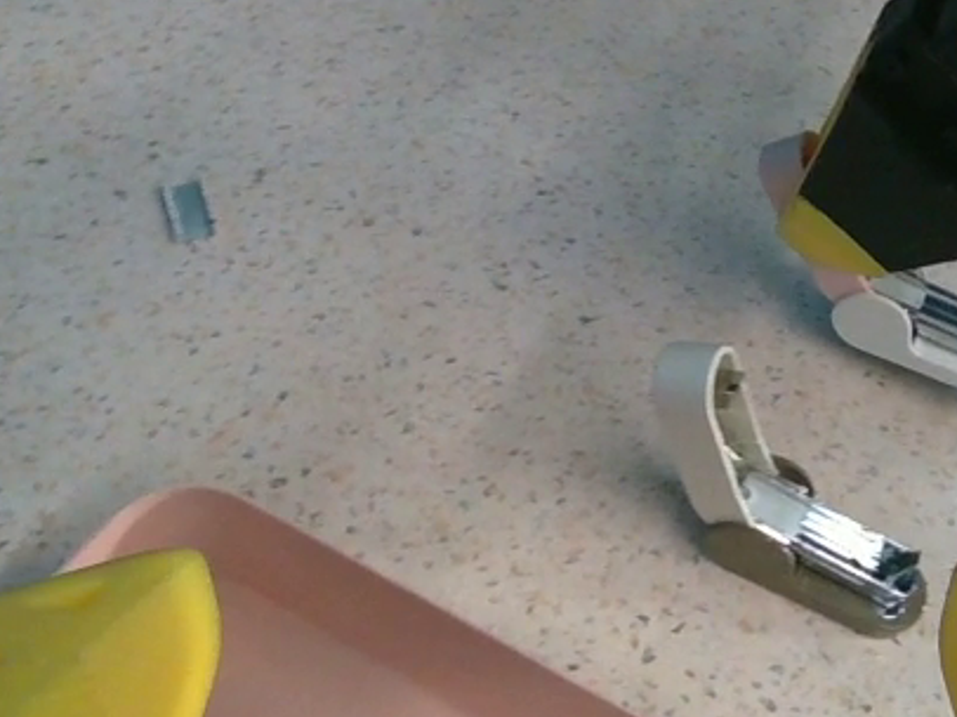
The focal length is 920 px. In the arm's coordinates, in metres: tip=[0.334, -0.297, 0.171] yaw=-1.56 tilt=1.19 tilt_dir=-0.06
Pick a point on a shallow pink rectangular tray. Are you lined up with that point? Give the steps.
Shallow pink rectangular tray: pixel (352, 678)
Spot straight below the gripper: below the picture
Gap right in the picture ~ -0.032 m
Gap up in the picture ~ 0.037 m
Picture right, in the arm's axes = (cos(yaw), sin(yaw)) = (cos(-1.56), sin(-1.56)) = (0.011, -1.000)
Picture up, in the arm's axes = (-sin(yaw), cos(yaw)) = (1.000, 0.011)
Move = gap right * picture right + gap up * picture up = -0.032 * (0.011, -1.000) + 0.037 * (1.000, 0.011) = (0.037, 0.032) m
Target = tip + move = (0.334, -0.297) + (0.037, 0.032) = (0.371, -0.265) m
Distance to move = sqrt(0.037**2 + 0.032**2) = 0.049 m
Lined up (within 0.02 m)? 0.049 >= 0.02, so no
